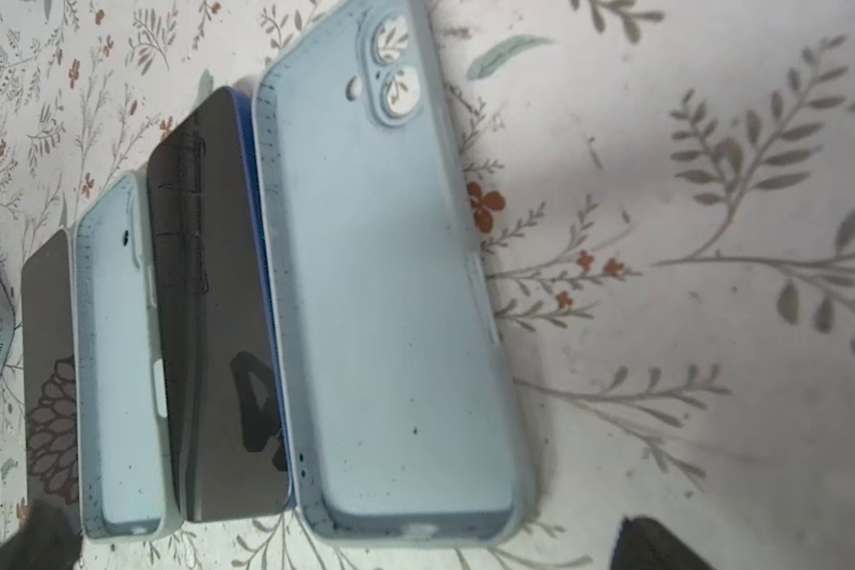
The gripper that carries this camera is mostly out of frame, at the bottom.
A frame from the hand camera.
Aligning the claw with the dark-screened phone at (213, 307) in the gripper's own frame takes 4.9 cm left and 3.3 cm down.
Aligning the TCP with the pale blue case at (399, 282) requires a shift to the right.
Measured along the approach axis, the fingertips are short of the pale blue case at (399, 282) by 7.8 cm.
